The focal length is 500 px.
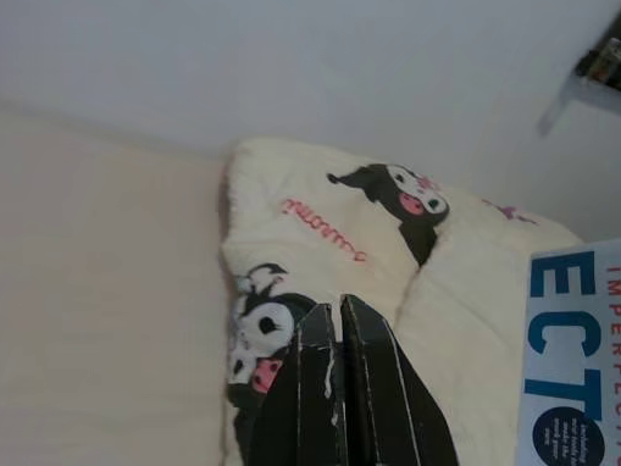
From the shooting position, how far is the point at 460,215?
76.9cm

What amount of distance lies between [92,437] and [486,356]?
0.411 m

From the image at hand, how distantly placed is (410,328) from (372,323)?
0.477m

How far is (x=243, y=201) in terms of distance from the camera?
0.641 meters

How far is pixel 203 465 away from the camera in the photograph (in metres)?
0.418

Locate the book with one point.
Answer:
(606, 366)

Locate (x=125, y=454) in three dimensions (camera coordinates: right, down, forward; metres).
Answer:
(-0.153, 0.182, 0.402)

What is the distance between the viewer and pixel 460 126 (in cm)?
86.3

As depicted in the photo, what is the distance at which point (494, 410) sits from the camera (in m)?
0.516

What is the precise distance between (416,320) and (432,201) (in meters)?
0.263

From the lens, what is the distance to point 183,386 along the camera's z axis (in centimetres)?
47.1

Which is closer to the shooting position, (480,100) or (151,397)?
(151,397)

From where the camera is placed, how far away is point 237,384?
0.464 metres

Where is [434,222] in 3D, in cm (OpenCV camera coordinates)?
(18.6, -1.5, 74.4)

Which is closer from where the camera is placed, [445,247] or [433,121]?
[445,247]

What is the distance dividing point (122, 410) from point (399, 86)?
0.626 m

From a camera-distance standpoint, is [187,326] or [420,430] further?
[187,326]

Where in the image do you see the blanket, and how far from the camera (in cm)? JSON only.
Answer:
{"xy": [309, 255], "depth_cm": 59.3}

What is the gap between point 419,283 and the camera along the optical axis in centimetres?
62.9

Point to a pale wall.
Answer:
(273, 35)
